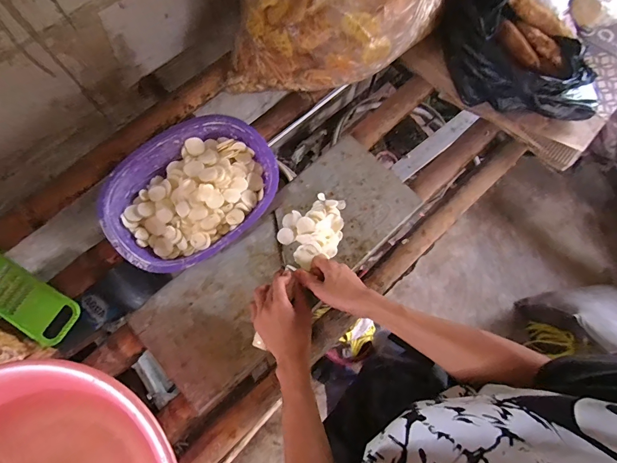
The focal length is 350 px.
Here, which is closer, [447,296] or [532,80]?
[532,80]

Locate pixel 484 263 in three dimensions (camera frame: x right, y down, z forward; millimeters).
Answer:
(787, 145, 1582)

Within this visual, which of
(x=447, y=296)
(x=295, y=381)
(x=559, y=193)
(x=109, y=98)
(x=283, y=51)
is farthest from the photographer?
(x=559, y=193)

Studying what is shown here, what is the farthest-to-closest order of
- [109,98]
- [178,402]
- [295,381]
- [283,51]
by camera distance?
[109,98] → [283,51] → [178,402] → [295,381]

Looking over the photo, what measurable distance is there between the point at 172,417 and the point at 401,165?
2.990 ft

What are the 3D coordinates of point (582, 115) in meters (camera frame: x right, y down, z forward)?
(0.544, -0.229, 0.699)

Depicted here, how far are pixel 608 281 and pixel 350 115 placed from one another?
4.533ft

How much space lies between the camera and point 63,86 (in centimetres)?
65.5

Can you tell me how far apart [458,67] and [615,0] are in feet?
1.33

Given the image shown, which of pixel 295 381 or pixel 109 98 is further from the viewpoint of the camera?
pixel 109 98

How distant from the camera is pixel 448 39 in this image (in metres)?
0.73

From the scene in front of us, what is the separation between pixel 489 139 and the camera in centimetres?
72.2

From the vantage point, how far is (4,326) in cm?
59.0

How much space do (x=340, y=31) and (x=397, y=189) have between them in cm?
29.3

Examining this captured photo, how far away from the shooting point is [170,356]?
585 millimetres

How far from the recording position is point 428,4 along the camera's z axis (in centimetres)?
67.8

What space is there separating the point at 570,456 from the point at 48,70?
0.85m

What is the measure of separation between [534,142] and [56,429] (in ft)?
3.22

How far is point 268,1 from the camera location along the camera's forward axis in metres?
0.61

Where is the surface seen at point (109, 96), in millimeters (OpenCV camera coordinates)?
(-424, -287, 751)

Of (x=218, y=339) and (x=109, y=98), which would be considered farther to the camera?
(x=109, y=98)

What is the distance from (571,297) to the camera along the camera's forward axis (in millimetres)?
1326

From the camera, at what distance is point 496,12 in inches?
27.60
